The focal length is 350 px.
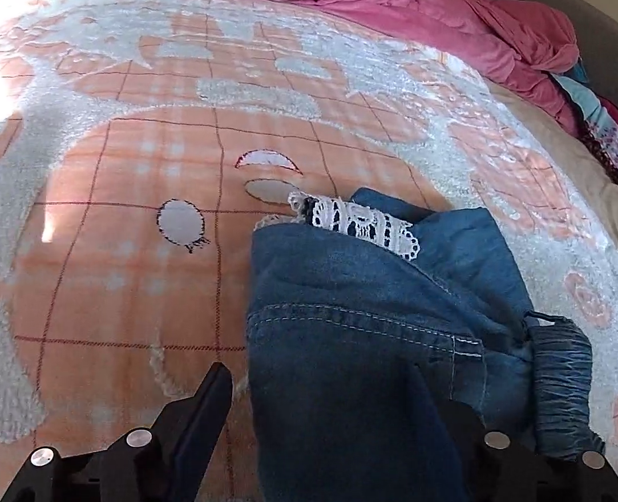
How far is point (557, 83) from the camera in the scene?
2.703 ft

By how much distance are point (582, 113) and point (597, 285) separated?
0.899 metres

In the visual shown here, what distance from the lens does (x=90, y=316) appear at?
12.6cm

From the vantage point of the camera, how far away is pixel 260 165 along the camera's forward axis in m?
0.219

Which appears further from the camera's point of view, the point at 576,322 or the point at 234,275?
the point at 576,322

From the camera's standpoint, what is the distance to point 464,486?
5.8cm

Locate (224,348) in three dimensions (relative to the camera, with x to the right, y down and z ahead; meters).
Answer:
(-0.035, 0.040, 0.138)

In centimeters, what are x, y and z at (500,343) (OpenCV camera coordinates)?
(8.3, 3.8, 13.1)

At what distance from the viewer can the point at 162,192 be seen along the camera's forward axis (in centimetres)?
18.1

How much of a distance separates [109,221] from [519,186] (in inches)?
15.48

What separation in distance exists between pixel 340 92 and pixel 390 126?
62 millimetres

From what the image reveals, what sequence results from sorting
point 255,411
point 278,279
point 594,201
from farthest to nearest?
1. point 594,201
2. point 278,279
3. point 255,411

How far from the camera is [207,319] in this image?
0.471 ft

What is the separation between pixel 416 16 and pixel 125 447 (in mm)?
860

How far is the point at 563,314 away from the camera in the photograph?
228 mm

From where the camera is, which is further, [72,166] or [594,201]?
[594,201]

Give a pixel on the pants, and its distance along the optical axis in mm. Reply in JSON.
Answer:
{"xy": [363, 333], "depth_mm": 119}

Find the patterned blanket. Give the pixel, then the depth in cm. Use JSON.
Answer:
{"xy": [88, 241], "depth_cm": 14.7}

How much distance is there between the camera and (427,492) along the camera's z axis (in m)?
0.084
